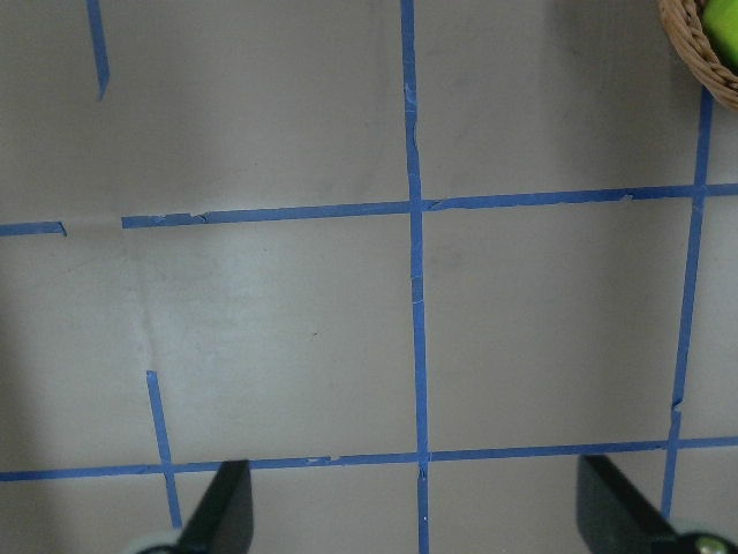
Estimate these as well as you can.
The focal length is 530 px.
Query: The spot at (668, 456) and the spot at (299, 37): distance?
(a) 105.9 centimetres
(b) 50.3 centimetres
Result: b
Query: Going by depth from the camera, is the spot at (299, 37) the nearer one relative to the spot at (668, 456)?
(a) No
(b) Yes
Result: b
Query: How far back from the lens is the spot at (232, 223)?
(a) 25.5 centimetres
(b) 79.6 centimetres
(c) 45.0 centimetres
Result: c
